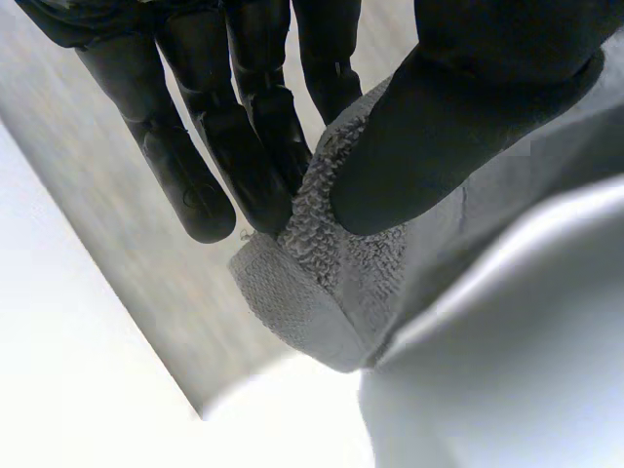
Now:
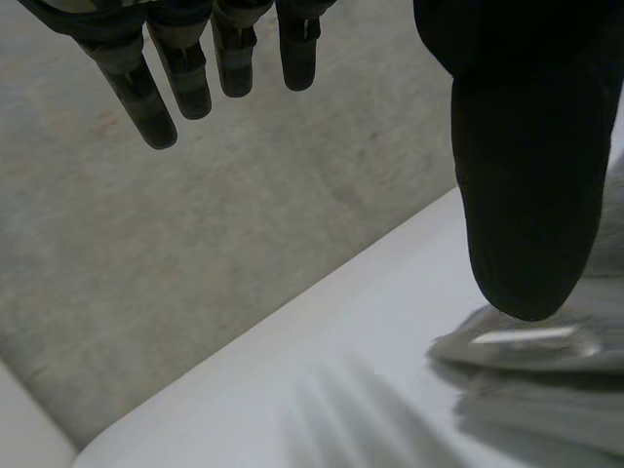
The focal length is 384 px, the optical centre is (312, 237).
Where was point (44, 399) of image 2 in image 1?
[182, 381]
